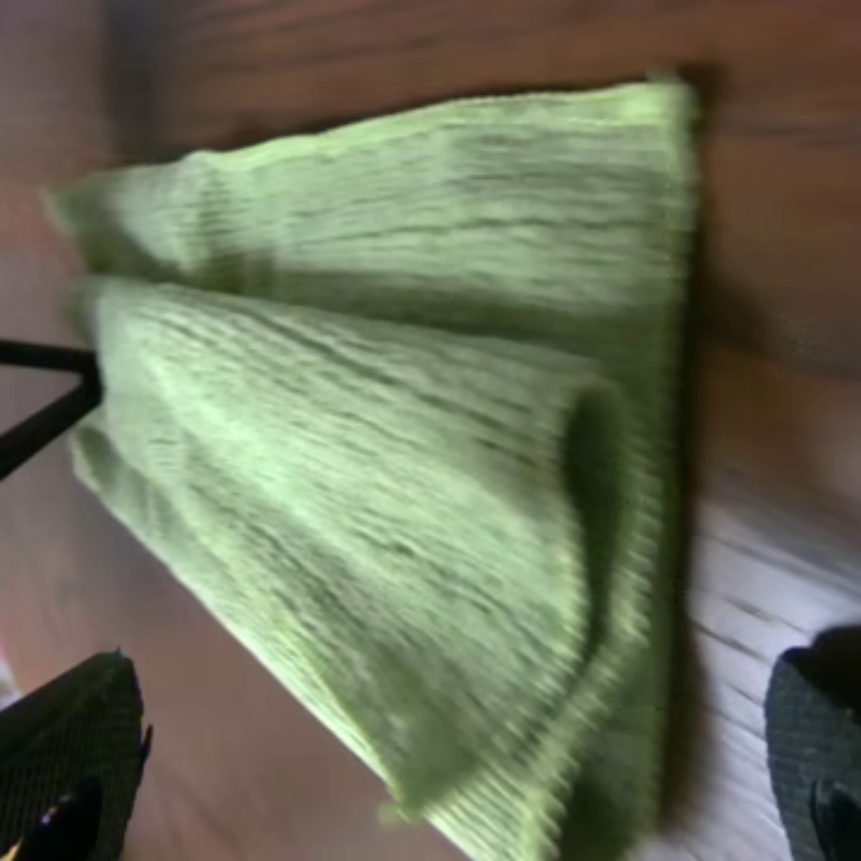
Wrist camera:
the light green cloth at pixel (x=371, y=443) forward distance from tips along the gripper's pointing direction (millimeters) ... 49
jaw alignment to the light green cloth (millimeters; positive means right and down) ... -13, -13
